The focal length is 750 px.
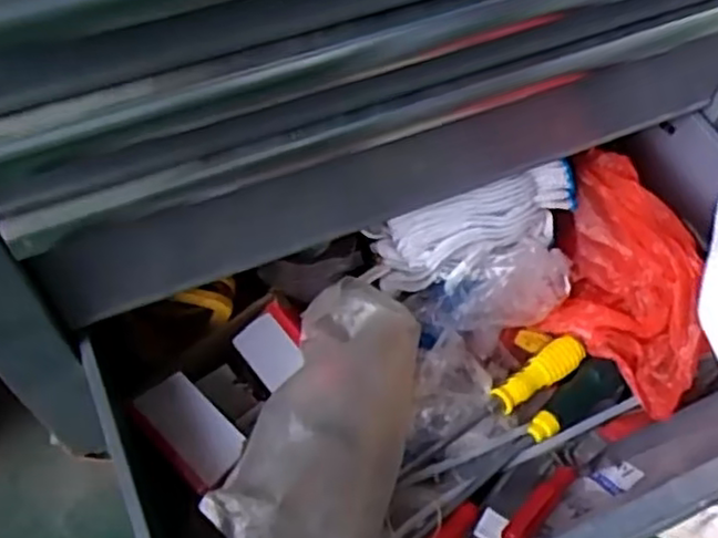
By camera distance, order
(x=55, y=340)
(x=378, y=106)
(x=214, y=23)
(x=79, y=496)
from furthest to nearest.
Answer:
(x=79, y=496) → (x=55, y=340) → (x=378, y=106) → (x=214, y=23)

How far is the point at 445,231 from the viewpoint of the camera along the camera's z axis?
66.3cm

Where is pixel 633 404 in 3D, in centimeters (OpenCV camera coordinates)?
(24.8, 12.3, 68.0)

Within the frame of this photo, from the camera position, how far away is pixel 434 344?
0.67 meters

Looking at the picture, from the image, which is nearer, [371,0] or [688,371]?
[371,0]

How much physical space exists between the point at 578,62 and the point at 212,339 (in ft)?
1.19

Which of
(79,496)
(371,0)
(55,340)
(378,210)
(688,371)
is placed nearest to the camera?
(371,0)

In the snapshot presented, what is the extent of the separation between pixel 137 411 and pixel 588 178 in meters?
0.45

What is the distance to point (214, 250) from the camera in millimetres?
539

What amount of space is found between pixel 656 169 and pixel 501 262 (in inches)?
9.75

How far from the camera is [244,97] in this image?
38.6 cm

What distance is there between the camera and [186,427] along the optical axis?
584mm

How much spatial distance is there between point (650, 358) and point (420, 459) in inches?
9.06

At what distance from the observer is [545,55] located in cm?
50.0

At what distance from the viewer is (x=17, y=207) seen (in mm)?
399

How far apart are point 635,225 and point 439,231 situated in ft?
0.55

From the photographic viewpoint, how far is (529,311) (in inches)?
26.76

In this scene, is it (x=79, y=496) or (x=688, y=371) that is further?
(x=79, y=496)

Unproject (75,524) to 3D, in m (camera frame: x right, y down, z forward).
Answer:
(-0.301, 0.272, 0.799)

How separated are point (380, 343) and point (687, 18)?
1.081 feet

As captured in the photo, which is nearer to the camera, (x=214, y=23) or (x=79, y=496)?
(x=214, y=23)

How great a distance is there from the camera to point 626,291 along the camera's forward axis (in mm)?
662

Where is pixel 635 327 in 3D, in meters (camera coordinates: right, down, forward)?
(0.248, 0.052, 0.673)
